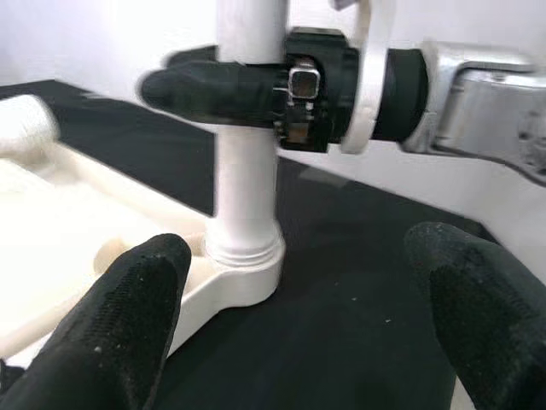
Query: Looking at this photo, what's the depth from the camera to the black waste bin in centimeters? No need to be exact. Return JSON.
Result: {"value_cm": null}
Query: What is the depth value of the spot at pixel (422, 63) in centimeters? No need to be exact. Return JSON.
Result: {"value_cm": 16}
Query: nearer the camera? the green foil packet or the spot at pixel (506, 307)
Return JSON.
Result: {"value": null}
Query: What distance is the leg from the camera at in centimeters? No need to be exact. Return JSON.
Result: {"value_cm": 21}
